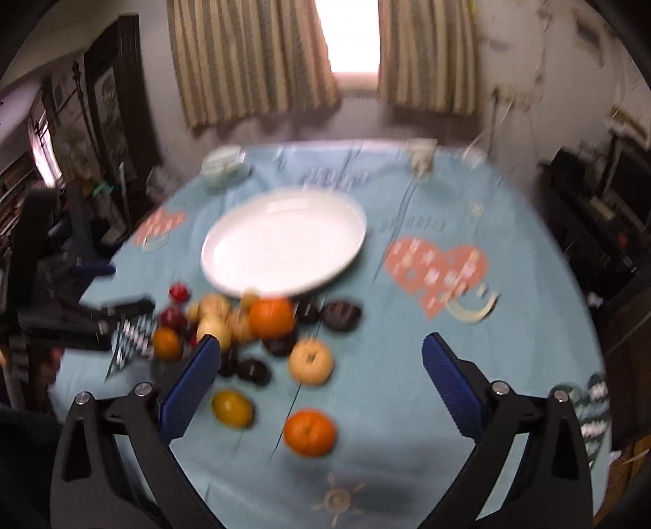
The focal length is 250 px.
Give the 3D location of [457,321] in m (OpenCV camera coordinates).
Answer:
(0.160, 0.065, 0.261)

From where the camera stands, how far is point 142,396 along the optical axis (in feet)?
0.19

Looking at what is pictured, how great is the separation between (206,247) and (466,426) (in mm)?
393

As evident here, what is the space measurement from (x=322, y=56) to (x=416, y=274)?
1053 mm

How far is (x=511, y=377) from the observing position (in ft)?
0.63

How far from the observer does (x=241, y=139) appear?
1.23 metres

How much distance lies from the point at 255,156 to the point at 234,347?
2.159ft

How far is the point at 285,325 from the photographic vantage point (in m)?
0.23

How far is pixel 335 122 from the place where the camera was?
1085 millimetres

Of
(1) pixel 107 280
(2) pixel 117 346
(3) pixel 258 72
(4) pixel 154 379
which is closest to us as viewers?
(4) pixel 154 379

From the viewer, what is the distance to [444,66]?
0.64 m

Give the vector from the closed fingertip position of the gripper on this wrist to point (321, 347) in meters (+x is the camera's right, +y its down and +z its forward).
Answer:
(-0.002, 0.043, 0.105)

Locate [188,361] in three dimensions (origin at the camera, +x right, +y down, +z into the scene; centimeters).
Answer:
(-5.2, 3.7, 8.1)

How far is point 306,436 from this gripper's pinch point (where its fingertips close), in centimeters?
10.7

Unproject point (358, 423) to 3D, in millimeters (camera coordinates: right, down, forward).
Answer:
(33, 145, 196)

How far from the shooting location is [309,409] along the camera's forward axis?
210 millimetres

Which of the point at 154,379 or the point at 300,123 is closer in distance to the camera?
the point at 154,379

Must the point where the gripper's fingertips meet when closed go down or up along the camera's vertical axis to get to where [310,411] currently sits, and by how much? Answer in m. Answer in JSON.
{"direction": "down", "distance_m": 0.089}

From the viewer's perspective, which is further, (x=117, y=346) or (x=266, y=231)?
(x=266, y=231)

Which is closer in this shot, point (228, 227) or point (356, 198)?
point (228, 227)

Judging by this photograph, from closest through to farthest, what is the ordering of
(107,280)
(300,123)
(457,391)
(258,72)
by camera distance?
1. (457,391)
2. (107,280)
3. (258,72)
4. (300,123)

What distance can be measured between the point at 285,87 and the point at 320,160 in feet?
1.80

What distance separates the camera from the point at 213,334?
0.23 m

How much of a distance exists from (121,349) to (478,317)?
1.601 ft

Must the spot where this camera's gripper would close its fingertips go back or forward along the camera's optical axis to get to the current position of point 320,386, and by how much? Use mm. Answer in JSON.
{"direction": "forward", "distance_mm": 99}

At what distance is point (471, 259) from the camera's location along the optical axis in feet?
1.06

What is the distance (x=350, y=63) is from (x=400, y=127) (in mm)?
398
